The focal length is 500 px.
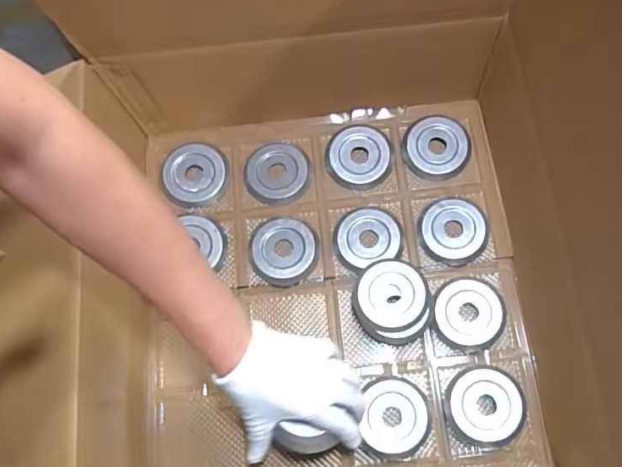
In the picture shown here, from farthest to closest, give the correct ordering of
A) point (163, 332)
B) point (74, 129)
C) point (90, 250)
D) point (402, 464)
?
point (163, 332), point (402, 464), point (90, 250), point (74, 129)

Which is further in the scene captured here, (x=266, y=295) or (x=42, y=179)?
(x=266, y=295)

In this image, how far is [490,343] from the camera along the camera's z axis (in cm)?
54.1

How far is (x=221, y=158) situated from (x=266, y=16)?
197mm

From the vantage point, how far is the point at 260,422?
459 mm

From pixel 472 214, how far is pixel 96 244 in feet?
1.37

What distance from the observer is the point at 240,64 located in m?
0.58

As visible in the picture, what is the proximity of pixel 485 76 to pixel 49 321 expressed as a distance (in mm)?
540

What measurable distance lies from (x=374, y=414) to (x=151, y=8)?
462 millimetres

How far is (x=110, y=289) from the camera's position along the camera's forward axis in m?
0.51

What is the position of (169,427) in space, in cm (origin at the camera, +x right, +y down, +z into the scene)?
(-15.7, 21.8, 55.5)

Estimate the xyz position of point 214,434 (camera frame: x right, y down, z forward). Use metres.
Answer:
(-0.107, 0.225, 0.549)

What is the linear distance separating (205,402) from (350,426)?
0.627ft

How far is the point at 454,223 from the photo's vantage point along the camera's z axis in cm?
59.5

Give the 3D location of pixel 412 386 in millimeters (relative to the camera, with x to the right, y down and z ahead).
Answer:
(113, 170, 530)

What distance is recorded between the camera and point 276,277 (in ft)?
1.93

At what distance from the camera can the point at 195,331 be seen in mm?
409

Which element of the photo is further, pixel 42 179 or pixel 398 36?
pixel 398 36

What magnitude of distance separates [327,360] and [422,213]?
0.24m

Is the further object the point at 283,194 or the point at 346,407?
the point at 283,194

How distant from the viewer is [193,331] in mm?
408

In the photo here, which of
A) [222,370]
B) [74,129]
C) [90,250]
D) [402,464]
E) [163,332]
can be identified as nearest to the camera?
[74,129]

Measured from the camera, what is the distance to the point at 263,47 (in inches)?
21.80
